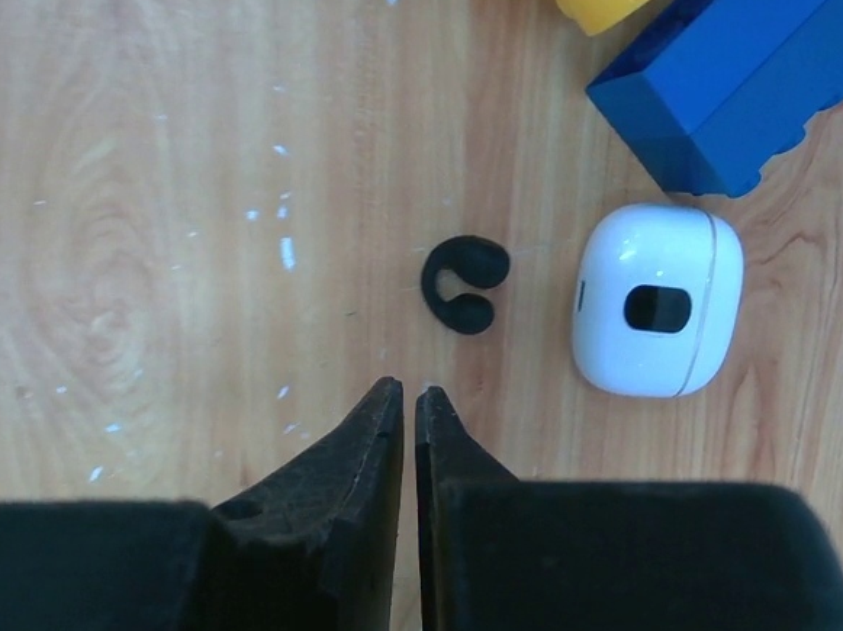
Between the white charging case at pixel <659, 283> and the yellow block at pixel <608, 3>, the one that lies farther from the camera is the white charging case.
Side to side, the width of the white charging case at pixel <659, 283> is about 44 mm.
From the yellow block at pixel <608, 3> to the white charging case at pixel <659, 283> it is 69 mm.
